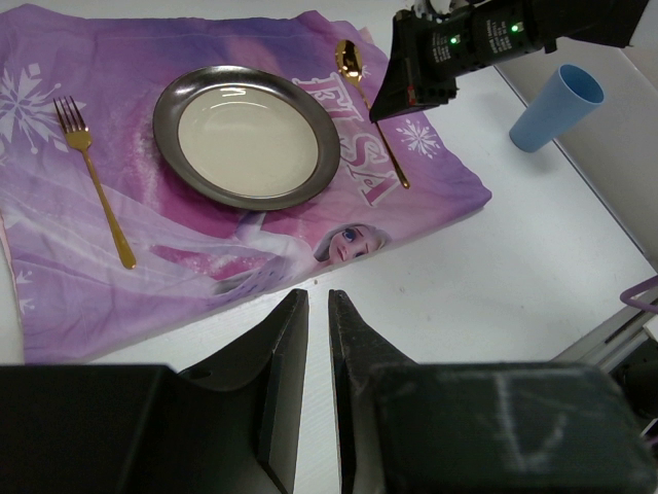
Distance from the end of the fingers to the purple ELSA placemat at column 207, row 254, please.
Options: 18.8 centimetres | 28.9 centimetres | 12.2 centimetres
28.9 centimetres

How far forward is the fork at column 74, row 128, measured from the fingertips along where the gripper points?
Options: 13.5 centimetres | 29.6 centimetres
29.6 centimetres

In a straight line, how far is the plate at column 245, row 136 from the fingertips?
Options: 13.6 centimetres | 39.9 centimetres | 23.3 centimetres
39.9 centimetres

